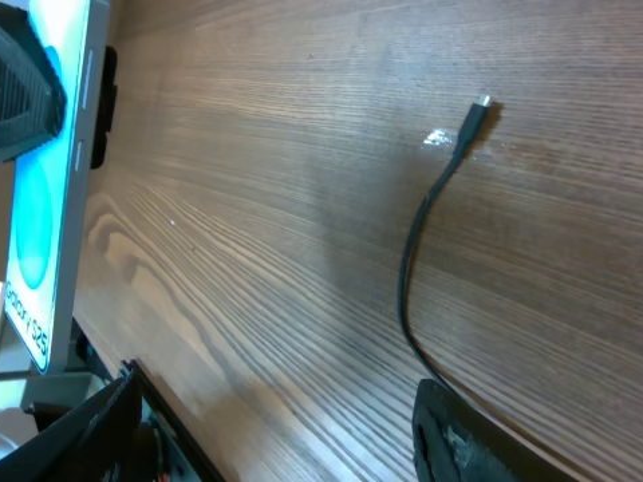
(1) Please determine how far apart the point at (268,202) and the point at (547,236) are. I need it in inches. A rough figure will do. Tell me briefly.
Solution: Between the point at (268,202) and the point at (547,236), the distance is 10 inches.
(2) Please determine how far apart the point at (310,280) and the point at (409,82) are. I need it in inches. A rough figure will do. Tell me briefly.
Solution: Between the point at (310,280) and the point at (409,82), the distance is 7 inches.
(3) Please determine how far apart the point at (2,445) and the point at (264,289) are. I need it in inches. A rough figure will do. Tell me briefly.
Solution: Between the point at (2,445) and the point at (264,289), the distance is 10 inches.
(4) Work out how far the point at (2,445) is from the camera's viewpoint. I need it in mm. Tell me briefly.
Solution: The point at (2,445) has a depth from the camera of 325 millimeters.
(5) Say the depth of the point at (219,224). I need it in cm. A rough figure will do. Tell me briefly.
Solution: The estimated depth of the point at (219,224) from the camera is 48 centimeters.
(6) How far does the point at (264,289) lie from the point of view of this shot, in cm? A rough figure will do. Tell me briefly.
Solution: In this image, the depth of the point at (264,289) is roughly 41 centimeters.
